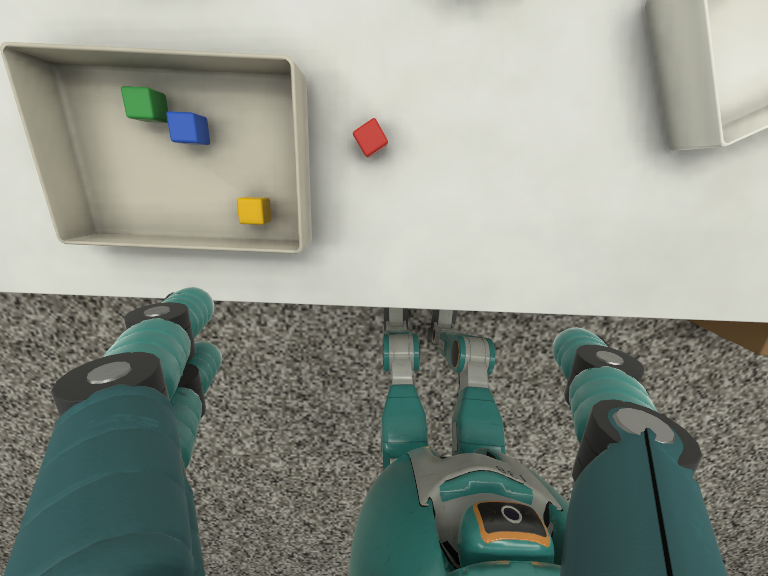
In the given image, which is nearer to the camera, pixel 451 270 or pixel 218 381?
pixel 451 270

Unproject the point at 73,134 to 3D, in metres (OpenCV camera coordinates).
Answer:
(-0.336, -0.166, 0.344)

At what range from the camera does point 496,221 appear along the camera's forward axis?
379 millimetres

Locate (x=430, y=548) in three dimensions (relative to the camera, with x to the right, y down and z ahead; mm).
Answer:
(55, 308, 376)

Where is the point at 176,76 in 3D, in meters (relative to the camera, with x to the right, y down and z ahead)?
(-0.213, -0.217, 0.327)

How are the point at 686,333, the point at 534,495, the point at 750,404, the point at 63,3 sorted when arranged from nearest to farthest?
the point at 63,3
the point at 534,495
the point at 686,333
the point at 750,404

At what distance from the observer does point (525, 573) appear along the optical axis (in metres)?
0.339

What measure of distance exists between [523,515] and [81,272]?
0.626 m

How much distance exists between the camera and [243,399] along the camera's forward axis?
146.3 centimetres

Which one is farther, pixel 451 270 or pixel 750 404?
pixel 750 404

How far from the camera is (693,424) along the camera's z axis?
1.503m

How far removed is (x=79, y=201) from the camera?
357 millimetres

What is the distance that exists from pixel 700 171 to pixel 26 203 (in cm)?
77.7

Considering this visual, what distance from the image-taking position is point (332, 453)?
5.149 ft

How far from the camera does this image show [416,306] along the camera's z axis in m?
0.416

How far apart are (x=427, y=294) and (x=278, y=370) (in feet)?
3.881

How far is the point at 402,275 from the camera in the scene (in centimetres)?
40.2

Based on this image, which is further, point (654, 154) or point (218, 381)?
point (218, 381)

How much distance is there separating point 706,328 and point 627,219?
1.306m

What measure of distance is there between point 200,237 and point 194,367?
322 mm

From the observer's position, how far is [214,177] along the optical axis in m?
0.359

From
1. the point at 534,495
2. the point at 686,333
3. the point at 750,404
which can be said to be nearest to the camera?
the point at 534,495

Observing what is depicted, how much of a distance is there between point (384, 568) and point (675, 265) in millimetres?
518
